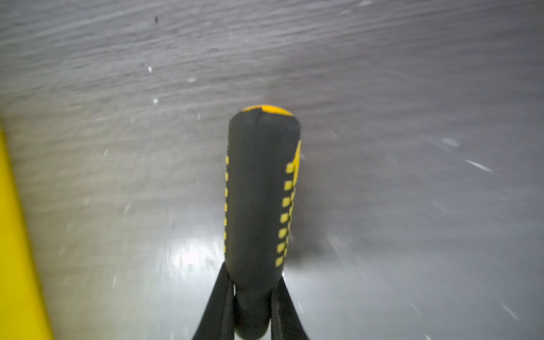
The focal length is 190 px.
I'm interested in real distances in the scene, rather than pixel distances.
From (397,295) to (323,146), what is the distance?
8.6 centimetres

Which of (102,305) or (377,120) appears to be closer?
(377,120)

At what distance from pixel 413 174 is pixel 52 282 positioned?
21.9 centimetres

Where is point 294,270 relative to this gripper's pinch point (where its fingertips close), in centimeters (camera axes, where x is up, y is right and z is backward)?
(-0.2, 1.8, -1.1)

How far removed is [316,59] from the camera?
84 millimetres

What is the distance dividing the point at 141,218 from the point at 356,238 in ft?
0.383

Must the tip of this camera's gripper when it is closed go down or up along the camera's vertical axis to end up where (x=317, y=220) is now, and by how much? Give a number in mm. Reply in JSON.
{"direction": "up", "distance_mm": 26}

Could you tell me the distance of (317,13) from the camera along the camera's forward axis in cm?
8.1

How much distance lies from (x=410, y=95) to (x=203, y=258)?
129mm

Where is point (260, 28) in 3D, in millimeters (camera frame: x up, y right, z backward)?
(58, -1, -84)

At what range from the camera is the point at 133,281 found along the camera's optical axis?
116 millimetres

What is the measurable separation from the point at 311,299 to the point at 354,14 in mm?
134

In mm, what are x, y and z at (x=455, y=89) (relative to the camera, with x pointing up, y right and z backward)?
(32, 82, -82)

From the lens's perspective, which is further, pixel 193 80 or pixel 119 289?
pixel 119 289

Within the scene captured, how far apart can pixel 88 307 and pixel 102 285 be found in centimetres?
2.2

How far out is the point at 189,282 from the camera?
0.113m

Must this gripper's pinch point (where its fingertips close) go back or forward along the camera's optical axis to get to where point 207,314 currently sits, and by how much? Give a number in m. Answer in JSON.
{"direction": "back", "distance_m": 0.038}

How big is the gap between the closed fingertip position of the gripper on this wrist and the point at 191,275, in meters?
0.045

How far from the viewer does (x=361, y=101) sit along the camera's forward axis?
86 millimetres

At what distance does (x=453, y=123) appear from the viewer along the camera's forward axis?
0.277ft

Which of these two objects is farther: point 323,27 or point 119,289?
point 119,289

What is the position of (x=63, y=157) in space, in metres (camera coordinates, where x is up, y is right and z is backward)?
(0.006, -0.109, -0.104)

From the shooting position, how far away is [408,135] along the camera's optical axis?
0.285 feet

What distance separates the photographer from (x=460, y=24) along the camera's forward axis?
0.077 m

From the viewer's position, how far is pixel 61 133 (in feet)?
0.332
